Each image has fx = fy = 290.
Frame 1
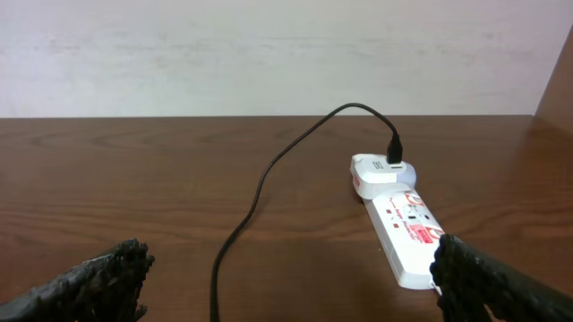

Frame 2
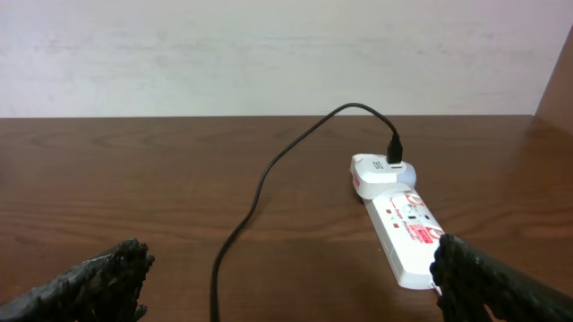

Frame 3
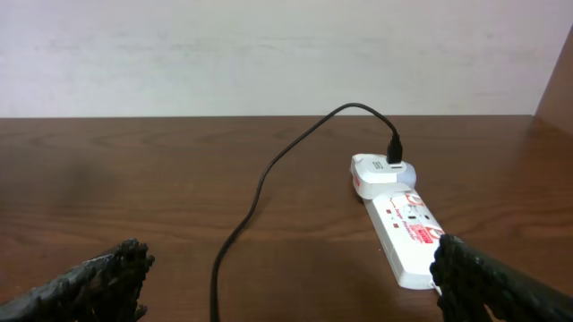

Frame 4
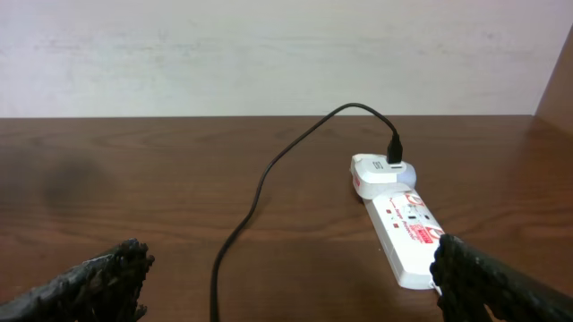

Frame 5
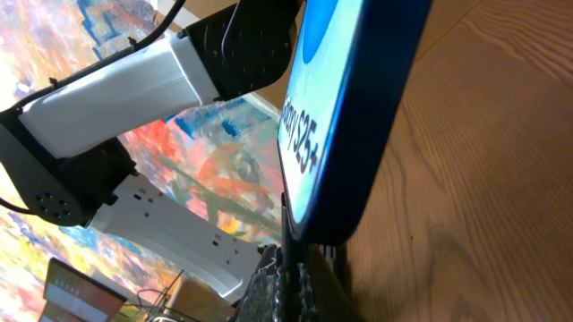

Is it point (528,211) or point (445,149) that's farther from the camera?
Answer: Point (445,149), it's more distant.
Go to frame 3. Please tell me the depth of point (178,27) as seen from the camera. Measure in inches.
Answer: It's about 20.5 inches away.
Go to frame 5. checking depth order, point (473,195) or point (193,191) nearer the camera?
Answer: Pretty sure it's point (473,195).
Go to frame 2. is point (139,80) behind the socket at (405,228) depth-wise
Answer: Yes.
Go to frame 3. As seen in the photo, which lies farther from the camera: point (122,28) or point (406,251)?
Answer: Farther: point (122,28)
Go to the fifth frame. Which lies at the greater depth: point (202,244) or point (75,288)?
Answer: Point (75,288) is deeper.
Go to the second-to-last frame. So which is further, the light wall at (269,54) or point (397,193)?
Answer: That would be the light wall at (269,54).
